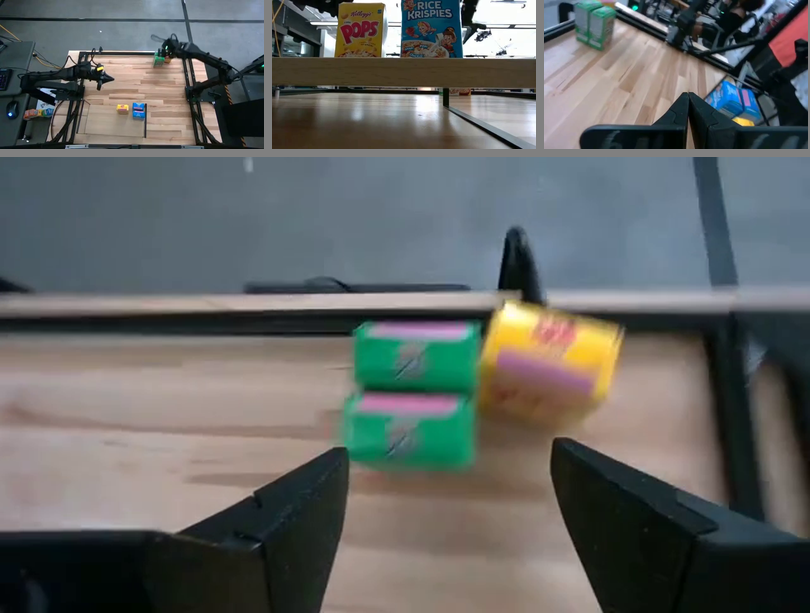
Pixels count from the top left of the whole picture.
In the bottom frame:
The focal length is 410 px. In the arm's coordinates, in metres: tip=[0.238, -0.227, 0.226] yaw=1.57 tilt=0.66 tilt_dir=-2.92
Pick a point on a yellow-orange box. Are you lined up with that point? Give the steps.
Yellow-orange box: pixel (550, 360)
Spot straight below the gripper: (475, 490)
Gap right in the image ≈ 0.048 m
Gap up in the image ≈ 0.066 m
Image right, in the arm's axes = (cos(yaw), sin(yaw)) = (cos(1.57), sin(1.57)) = (0.001, 1.000)
Image up, in the arm's axes = (-sin(yaw), cos(yaw)) = (-1.000, 0.001)
Move = gap right * image right + gap up * image up = 0.048 * (0.001, 1.000) + 0.066 * (-1.000, 0.001) = (-0.066, 0.048) m
Goal = tip + move = (0.238, -0.227) + (-0.066, 0.048) = (0.172, -0.179) m
Distance to move = sqrt((-0.066)^2 + 0.048^2) = 0.082 m
Lined up (within 0.02 m)? 0.082 >= 0.02, so no
